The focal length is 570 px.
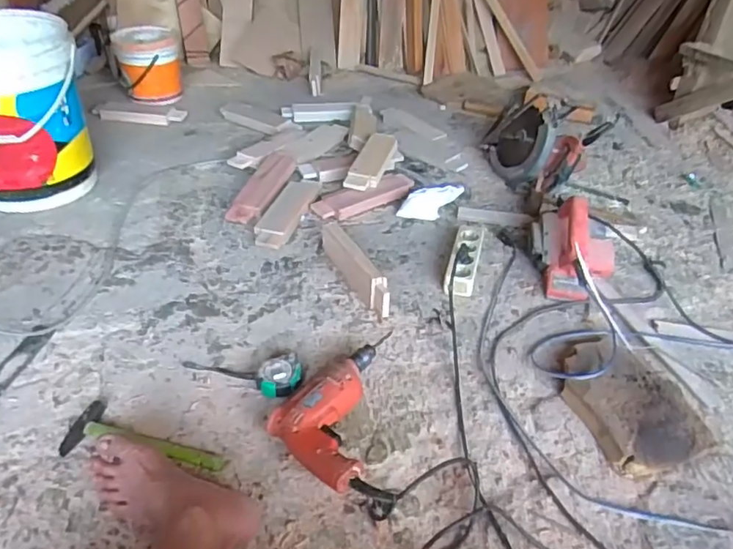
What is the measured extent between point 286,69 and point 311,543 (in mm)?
1671

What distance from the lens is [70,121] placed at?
127.9 cm

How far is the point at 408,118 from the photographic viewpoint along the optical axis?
176.0cm

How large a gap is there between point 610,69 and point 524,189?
43.43 inches

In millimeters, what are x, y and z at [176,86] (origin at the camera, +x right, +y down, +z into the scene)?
(-608, -601, 1817)

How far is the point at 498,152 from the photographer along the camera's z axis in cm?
149.6

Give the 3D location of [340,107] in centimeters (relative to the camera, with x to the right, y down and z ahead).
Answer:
(-8.2, -52.6, 179.0)

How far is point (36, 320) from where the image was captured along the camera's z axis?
1.019m

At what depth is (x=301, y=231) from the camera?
1.274 metres

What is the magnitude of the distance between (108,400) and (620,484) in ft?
2.550

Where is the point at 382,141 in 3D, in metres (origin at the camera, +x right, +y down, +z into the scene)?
(0.041, -0.351, 1.507)

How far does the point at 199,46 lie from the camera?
211.5cm

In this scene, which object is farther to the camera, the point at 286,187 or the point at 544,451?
the point at 286,187

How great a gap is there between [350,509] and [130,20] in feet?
6.631

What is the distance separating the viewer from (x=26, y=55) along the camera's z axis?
1146mm

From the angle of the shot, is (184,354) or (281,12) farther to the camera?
(281,12)

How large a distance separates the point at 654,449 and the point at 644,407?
0.259 feet

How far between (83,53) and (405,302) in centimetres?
158.4

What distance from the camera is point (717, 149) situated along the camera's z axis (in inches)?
62.91

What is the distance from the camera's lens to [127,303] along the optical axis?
1069mm

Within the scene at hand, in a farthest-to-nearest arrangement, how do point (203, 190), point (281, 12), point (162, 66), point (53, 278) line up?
1. point (281, 12)
2. point (162, 66)
3. point (203, 190)
4. point (53, 278)

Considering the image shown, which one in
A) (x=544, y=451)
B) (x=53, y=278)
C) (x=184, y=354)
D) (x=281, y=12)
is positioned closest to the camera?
(x=544, y=451)

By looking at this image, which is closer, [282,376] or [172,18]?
[282,376]
